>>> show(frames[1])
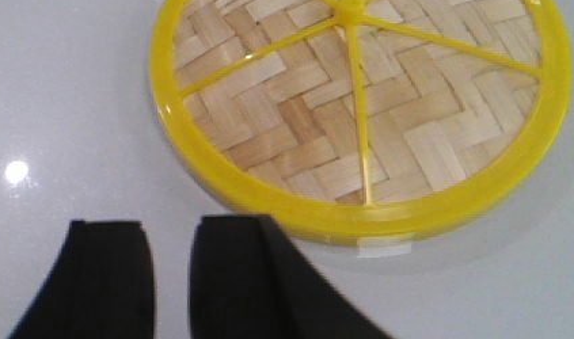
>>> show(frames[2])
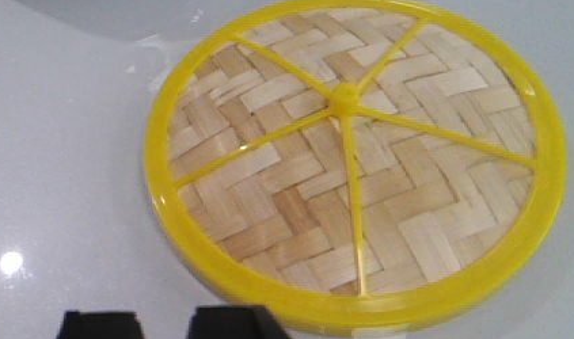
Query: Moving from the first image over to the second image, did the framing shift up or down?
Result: up
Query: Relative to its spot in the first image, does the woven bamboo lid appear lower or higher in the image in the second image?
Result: lower
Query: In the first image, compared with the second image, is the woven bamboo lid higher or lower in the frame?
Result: higher
